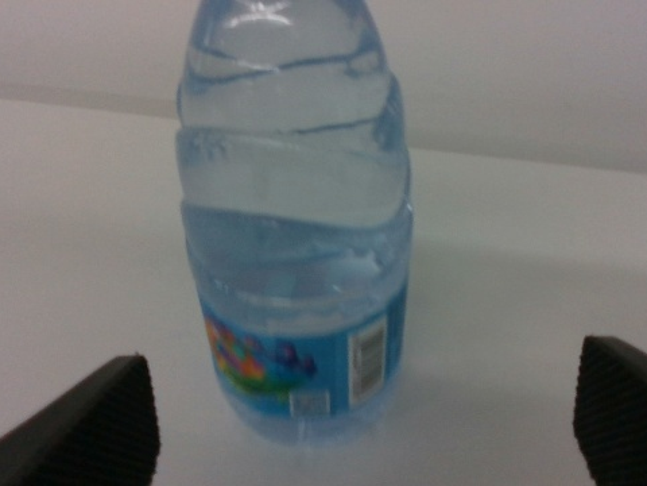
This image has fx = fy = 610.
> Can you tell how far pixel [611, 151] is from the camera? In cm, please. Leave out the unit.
39.5
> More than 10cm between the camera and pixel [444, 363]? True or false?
true
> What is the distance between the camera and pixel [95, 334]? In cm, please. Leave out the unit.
23.9
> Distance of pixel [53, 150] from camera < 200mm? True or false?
false
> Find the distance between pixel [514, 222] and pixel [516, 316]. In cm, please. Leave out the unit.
6.6
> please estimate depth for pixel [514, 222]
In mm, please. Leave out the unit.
302
